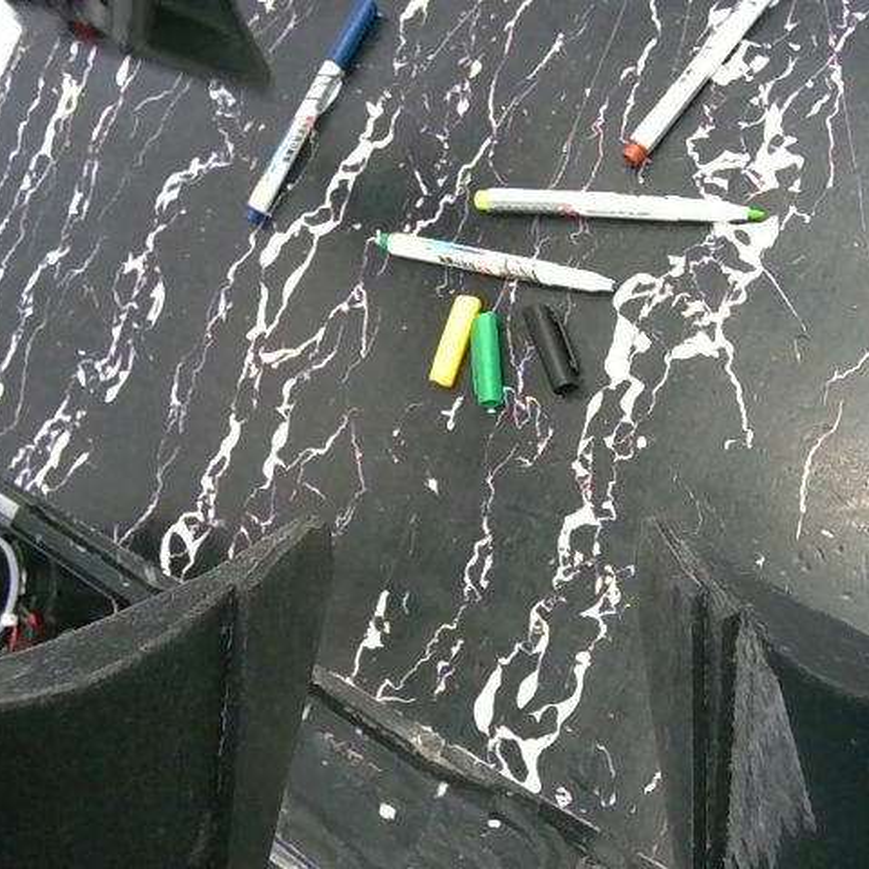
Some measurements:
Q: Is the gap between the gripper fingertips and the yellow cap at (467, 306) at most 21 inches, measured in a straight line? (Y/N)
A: Y
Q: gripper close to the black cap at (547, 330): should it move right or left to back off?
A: left
